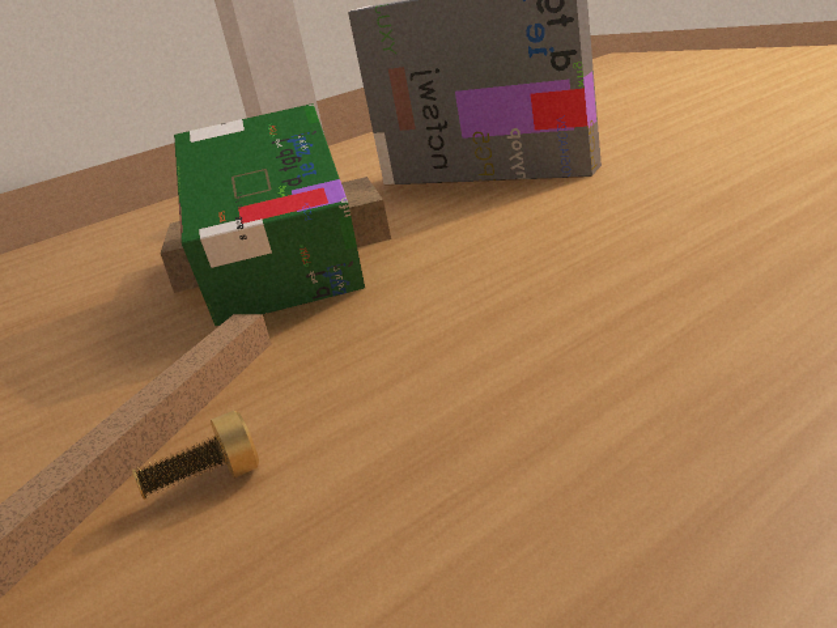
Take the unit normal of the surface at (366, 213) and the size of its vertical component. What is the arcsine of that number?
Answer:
Approximately 0 deg.
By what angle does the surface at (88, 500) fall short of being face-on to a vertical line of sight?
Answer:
Approximately 90 deg.
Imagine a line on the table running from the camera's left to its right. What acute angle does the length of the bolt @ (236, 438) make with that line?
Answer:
Approximately 28 deg.
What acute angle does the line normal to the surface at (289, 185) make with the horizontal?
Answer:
Approximately 70 deg.
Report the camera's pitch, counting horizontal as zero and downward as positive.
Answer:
Approximately 24 deg.
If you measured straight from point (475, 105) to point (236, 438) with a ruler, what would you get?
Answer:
Approximately 296mm.
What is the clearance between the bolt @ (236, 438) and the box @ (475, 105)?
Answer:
Approximately 278mm.
